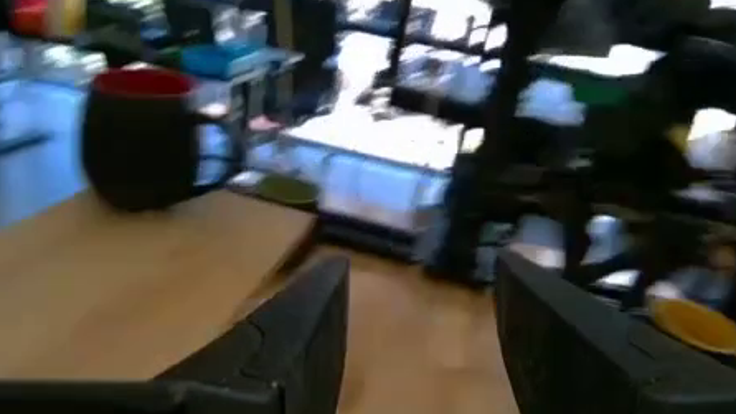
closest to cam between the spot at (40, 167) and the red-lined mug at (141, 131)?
the red-lined mug at (141, 131)
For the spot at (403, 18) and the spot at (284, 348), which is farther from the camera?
the spot at (403, 18)
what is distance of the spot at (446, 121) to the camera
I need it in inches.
46.6 inches
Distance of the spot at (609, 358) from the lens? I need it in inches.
2.5 inches
